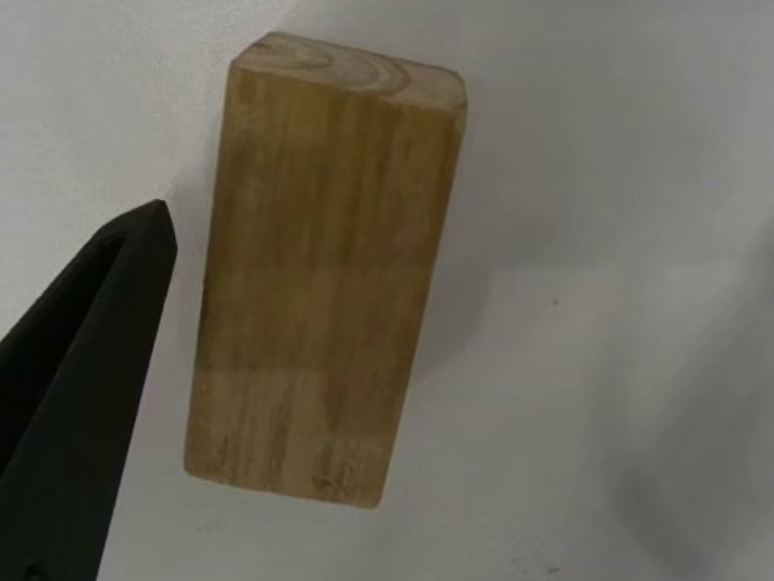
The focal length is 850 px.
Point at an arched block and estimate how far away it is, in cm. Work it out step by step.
Location: (324, 272)
Edge pixels: (209, 250), (428, 294)
Apparent span = √((428 - 209)² + (294 - 250)²) = 223 px
Actual span ≈ 2.8 cm
Distance = focal length · actual span / apparent span = 850 · 2.8 / 223 = 10.7 cm
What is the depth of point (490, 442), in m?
0.153
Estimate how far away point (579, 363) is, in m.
0.146
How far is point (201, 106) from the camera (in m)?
0.129
